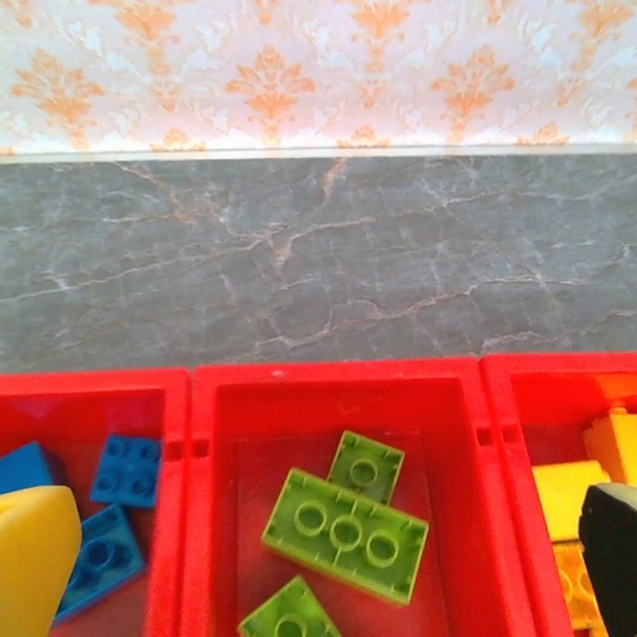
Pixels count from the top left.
Pulling the blue studded plastic brick at pixel x=126, y=477 to centre it in the picture: is the trailing edge its right or left side? left
If I poke the blue studded plastic brick at pixel x=126, y=477 on its right side, will it slide toward the centre of the photo? no
